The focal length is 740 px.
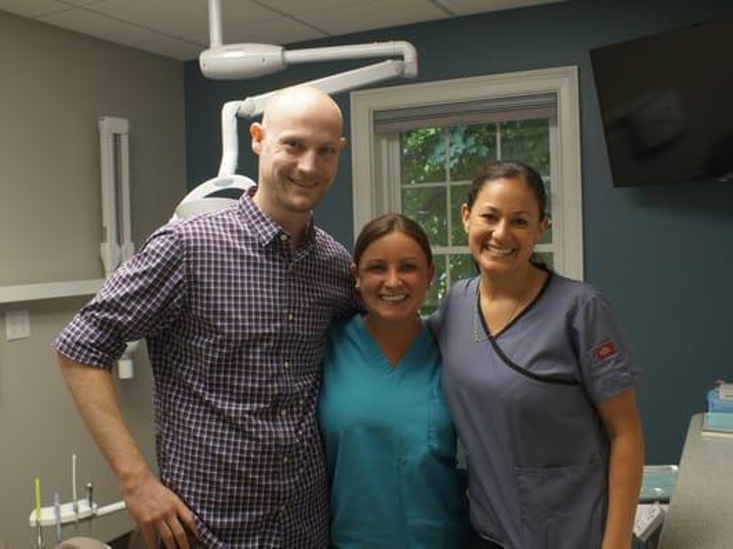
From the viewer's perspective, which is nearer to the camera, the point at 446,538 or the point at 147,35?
the point at 446,538

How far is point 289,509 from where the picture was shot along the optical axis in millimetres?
1399

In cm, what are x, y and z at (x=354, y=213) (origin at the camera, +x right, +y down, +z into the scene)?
(-6, -29, 355)

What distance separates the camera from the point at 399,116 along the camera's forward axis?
3.44 meters

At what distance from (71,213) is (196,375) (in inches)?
85.0

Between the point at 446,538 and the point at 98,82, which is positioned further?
the point at 98,82

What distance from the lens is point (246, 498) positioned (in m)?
1.37

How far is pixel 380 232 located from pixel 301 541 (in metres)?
0.62

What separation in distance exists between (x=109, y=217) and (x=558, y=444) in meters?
2.59

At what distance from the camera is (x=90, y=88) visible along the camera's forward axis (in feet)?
10.9

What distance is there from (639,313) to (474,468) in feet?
6.24

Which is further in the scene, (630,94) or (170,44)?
(170,44)

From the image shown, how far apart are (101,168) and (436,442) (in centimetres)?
248

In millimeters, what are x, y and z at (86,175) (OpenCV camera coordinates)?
(-1256, -442, 3307)

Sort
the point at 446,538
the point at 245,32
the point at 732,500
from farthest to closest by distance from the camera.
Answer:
the point at 245,32, the point at 732,500, the point at 446,538

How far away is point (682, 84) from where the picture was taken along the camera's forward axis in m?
2.60

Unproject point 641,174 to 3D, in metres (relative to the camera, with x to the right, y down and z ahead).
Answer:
(1.05, -0.38, 2.86)

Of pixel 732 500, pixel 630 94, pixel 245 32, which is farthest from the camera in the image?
pixel 245 32

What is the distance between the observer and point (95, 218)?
336 cm

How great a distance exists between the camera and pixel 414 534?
139cm

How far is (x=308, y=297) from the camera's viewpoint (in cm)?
146

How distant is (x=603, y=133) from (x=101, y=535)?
2.79 m

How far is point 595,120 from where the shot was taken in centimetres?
305
